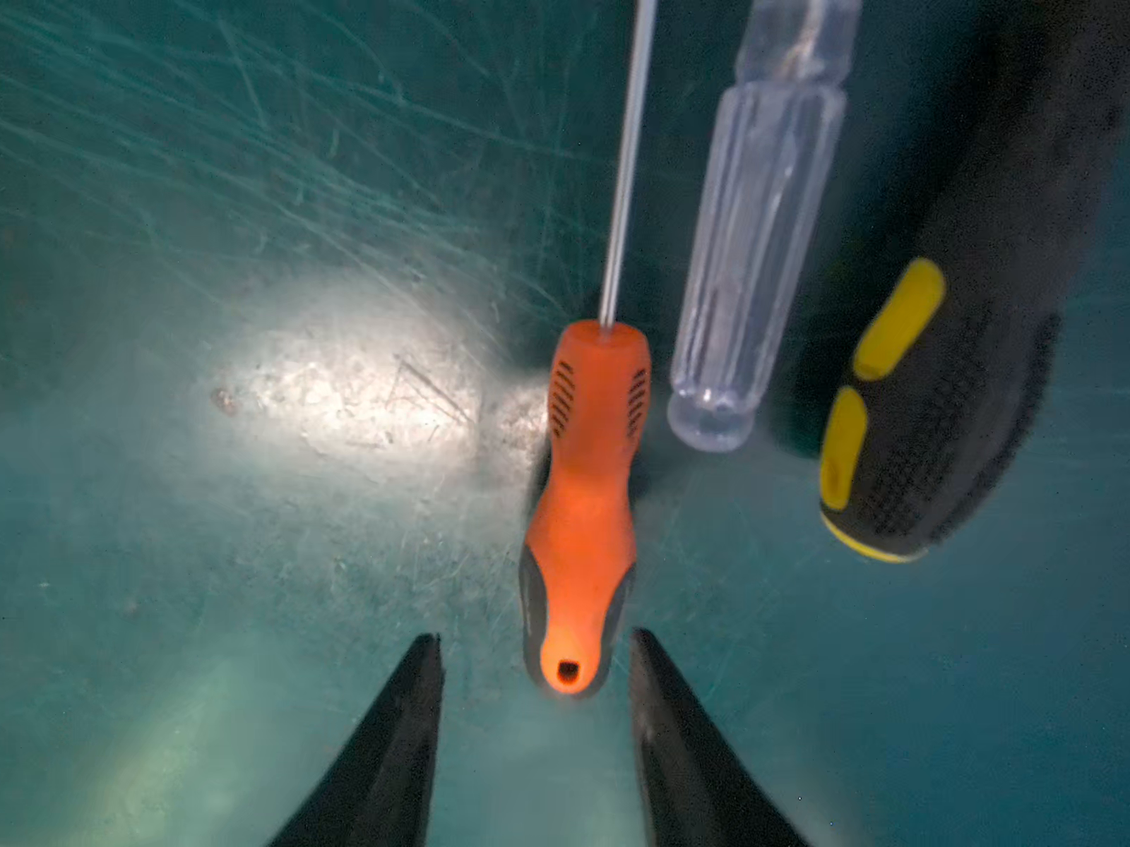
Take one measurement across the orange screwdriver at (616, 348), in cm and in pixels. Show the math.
Actual span ≈ 1.6 cm
Edge pixels: (560, 339), (649, 354)
Span in pixels = √((649 - 560)² + (354 - 339)²) = 90 px
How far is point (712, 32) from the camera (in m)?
0.072
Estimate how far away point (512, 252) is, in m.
0.089
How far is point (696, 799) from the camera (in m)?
0.063
